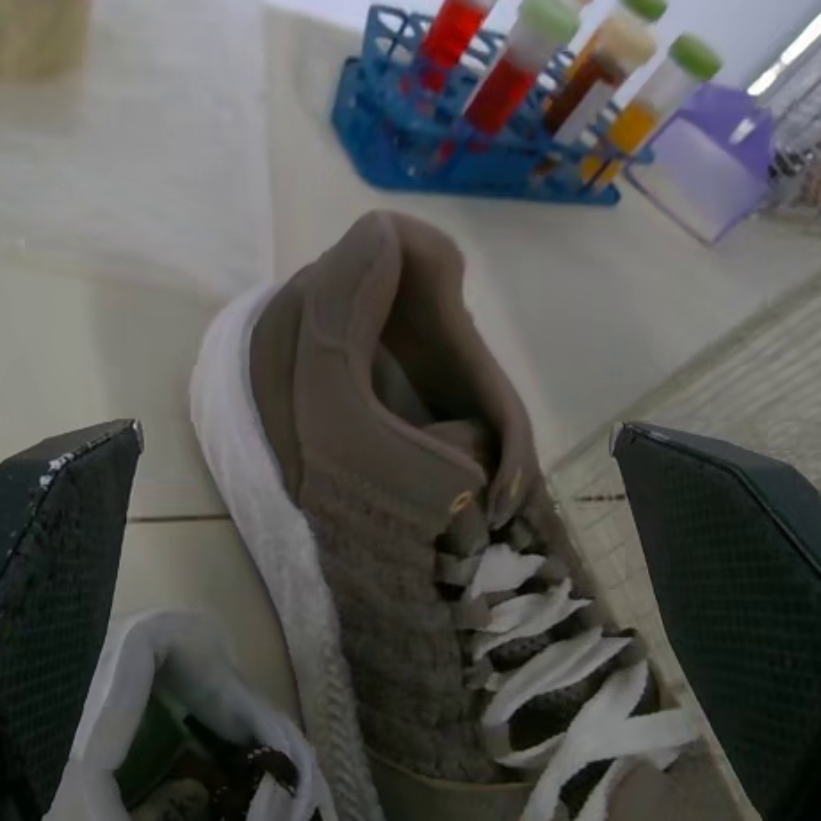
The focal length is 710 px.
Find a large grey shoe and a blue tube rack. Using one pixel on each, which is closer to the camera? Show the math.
Large grey shoe: at (472, 691), depth ≈ 18.2 cm
Blue tube rack: at (405, 134), depth ≈ 44.5 cm
Compare the depths: 18.2 < 44.5
Closer to the camera: large grey shoe
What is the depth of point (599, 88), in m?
0.463
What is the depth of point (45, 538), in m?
0.069
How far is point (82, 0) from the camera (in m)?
0.381
